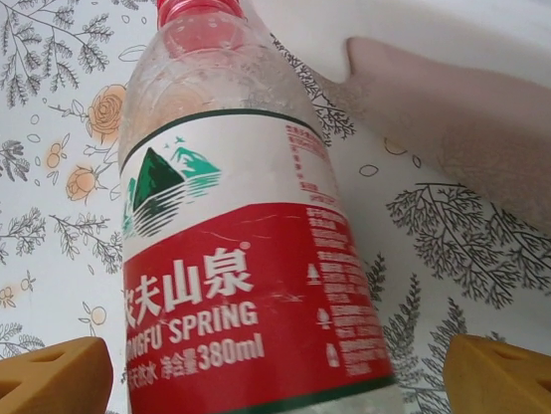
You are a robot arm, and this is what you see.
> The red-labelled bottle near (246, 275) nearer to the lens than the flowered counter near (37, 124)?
yes
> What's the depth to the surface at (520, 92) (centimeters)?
5 centimeters
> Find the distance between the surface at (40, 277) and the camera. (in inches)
8 inches
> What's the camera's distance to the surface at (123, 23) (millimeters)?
205 millimeters
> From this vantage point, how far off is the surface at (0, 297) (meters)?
0.20 meters
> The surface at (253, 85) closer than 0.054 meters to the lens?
no
